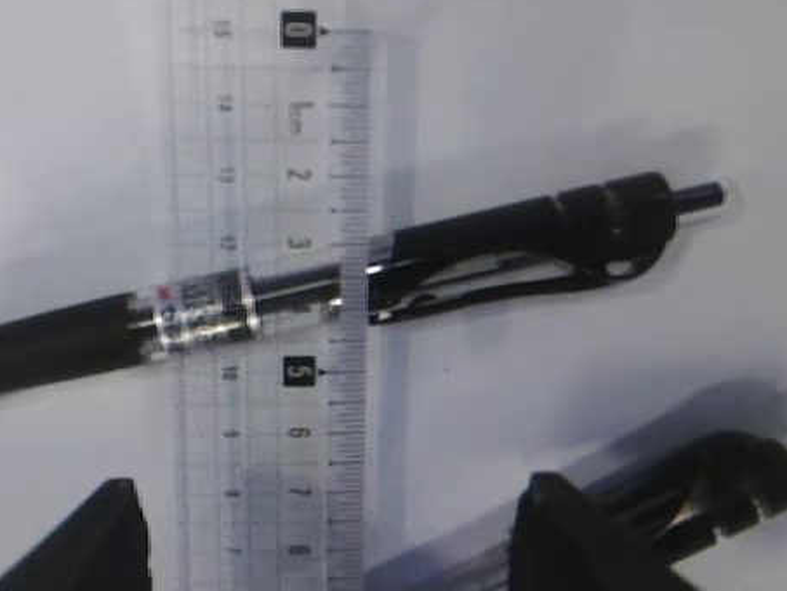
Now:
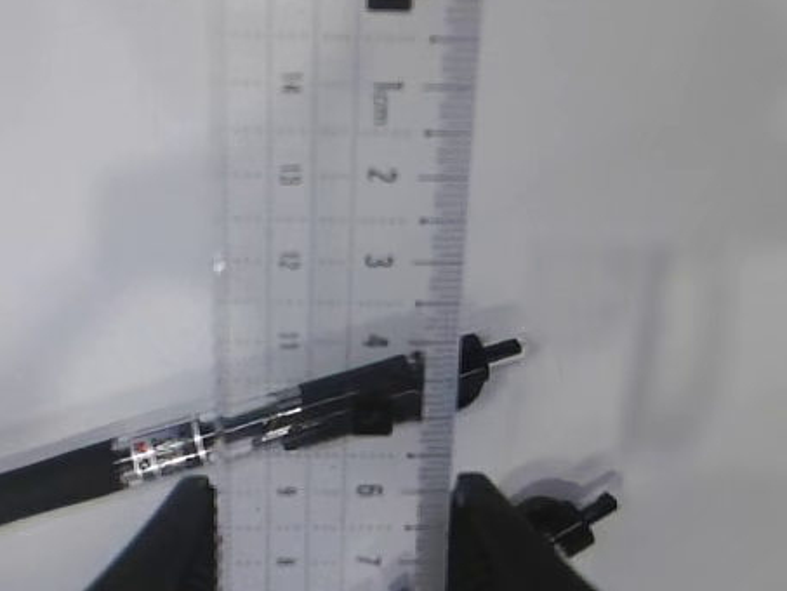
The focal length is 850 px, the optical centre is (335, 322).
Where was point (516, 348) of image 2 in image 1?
[717, 197]
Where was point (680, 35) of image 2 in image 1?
out of view
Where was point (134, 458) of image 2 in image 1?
[158, 321]
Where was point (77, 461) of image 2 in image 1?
[77, 320]
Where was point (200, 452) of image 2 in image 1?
[251, 320]
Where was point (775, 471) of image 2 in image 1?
out of view
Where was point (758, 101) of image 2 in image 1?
out of view
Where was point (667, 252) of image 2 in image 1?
out of view
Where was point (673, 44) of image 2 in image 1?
out of view
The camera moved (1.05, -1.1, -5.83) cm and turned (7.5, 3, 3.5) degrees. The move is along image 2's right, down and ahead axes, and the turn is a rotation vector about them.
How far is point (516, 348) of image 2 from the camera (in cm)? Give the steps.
Match in image 1: (717, 197)
Lens distortion: small
Without the rotation = (717, 197) rotated by (-7.5, -3, -3.5) degrees = (656, 290)
Parallax in x = 656 - 516 = 140 px
Pixels from centre = 656 - 335 = 321 px
Depth = (focal length · move right - pixels from centre · move ahead) / parallax = (850 · 1.05 - 321 · (-5.83)) / 140 = (892.5 - (-1871.43)) / 140 = 2763.93 / 140 = 19.7 cm
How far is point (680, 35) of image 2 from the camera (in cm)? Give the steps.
Match in image 1: out of view, so can't triangulate
Depth by eye ≈ 19.8 cm
